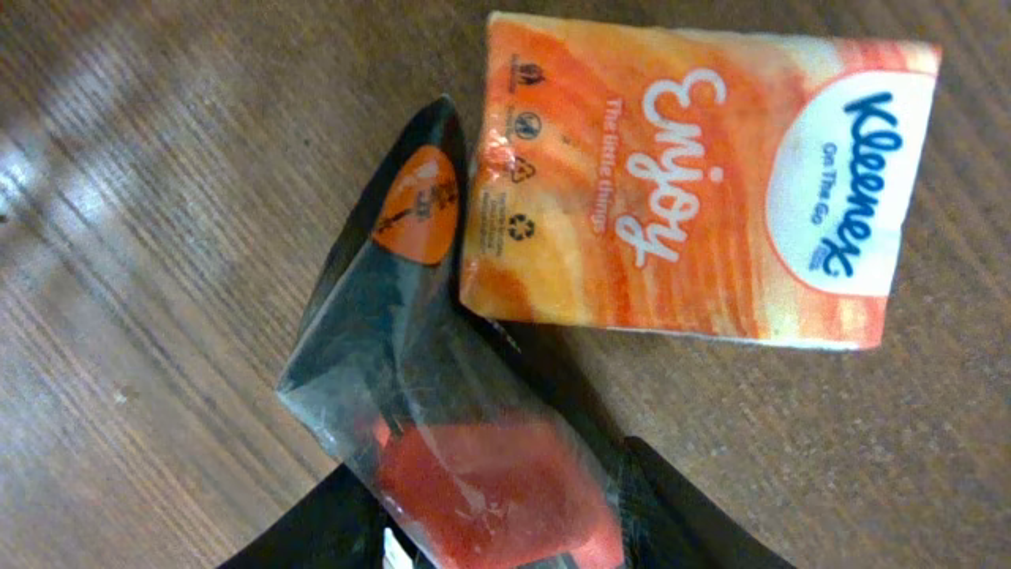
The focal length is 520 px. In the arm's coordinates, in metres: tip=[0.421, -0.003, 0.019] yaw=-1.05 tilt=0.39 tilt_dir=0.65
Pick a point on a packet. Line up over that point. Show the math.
Packet: pixel (700, 155)
Where the gripper would land: (501, 466)
Gap right in the image ≈ 0.031 m
Gap up in the image ≈ 0.055 m
Image right, in the arm's axes = (cos(yaw), sin(yaw)) = (cos(-1.05), sin(-1.05)) = (0.498, -0.867)
Image up, in the arm's axes = (-sin(yaw), cos(yaw)) = (0.867, 0.498)
Move = gap right × image right + gap up × image up = 0.031 × (0.498, -0.867) + 0.055 × (0.867, 0.498) = (0.063, 0.001) m
Goal = tip + move = (0.421, -0.003) + (0.063, 0.001) = (0.484, -0.002) m
Length of the move = √(0.063² + 0.001²) = 0.063 m
Lined up before the move (within 0.02 m)? 0.063 ≥ 0.02, so no
